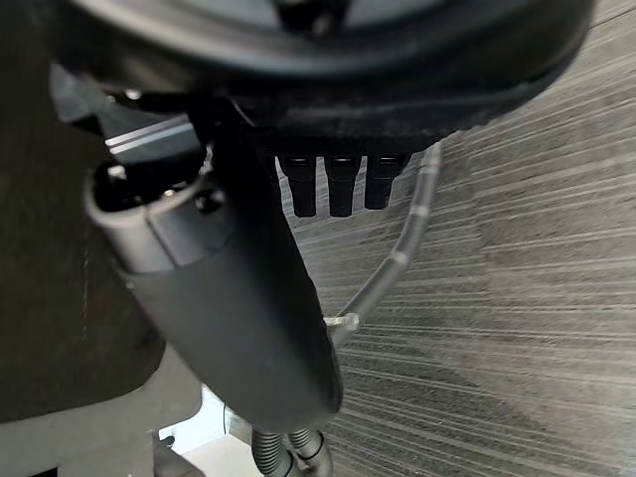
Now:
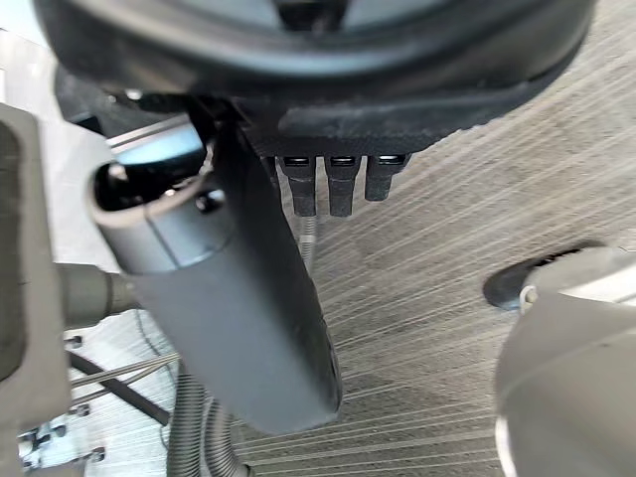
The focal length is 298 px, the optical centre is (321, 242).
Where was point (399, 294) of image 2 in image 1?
[519, 301]
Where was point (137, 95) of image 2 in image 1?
on the gripper
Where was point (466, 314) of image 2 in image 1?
[603, 350]
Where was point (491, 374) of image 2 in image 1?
[608, 422]
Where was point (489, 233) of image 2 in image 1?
out of view
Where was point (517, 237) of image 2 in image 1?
out of view
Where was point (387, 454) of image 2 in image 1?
[447, 448]
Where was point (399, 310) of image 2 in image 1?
[513, 318]
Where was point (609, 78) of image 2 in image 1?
out of view
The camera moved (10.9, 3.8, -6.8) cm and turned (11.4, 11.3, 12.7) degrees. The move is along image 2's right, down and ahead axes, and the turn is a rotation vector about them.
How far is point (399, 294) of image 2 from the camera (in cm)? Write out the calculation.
Match in image 1: (519, 301)
Lens distortion: small
Corrected for the turn = (519, 301) rotated by (-11.4, -11.3, -12.7) degrees = (463, 318)
Disparity in x = 463 − 399 = 64 px
Pixels from centre = 463 − 321 = 142 px
Depth = (focal length × move right − pixels from centre × move ahead) ÷ disparity = (298 × 10.9 − 142 × (-6.8)) ÷ 64 = (3248.2 − (-965.6)) ÷ 64 = 4213.8 ÷ 64 = 65.8 cm
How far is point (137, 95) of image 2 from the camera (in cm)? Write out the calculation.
Match in image 1: it moves with the camera, so can't triangulate
Depth by eye ≈ 4.8 cm
